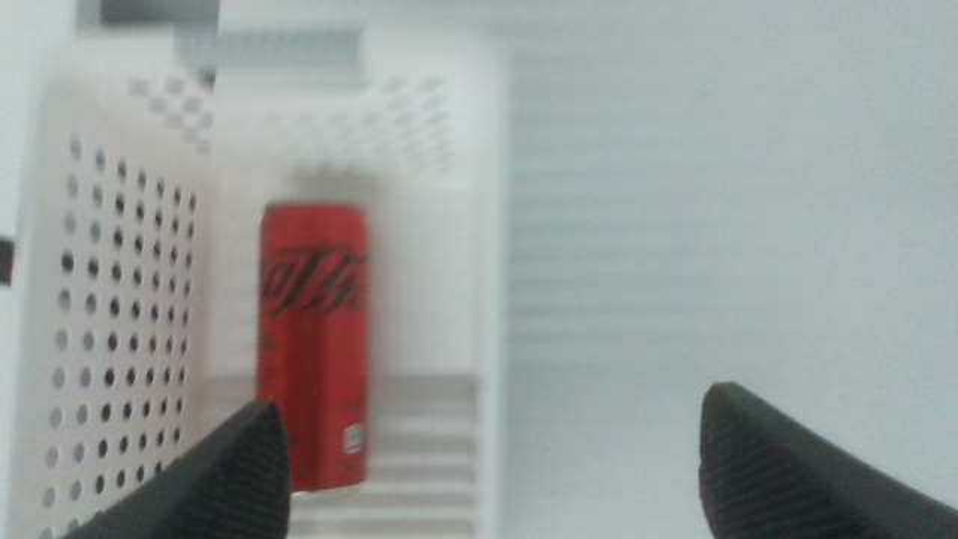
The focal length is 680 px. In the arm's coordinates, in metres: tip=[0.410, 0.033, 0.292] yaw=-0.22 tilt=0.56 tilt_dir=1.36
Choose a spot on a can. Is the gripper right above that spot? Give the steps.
Can: pixel (313, 352)
Spot straight below the gripper: (494, 415)
Offset right in the picture ≈ -0.079 m
Offset up in the picture ≈ 0.032 m
Picture right, in the arm's axes = (cos(yaw), sin(yaw)) = (cos(-0.22), sin(-0.22)) = (0.976, -0.218)
Picture up, in the arm's axes = (-sin(yaw), cos(yaw)) = (0.218, 0.976)
Move = offset right · picture right + offset up · picture up = -0.079 · (0.976, -0.218) + 0.032 · (0.218, 0.976) = (-0.070, 0.048) m
New position = tip + move = (0.410, 0.033) + (-0.070, 0.048) = (0.340, 0.081) m
Distance to move = √((-0.070)² + 0.048²) = 0.085 m
Lined up (within 0.02 m)? 0.085 ≥ 0.02, so no
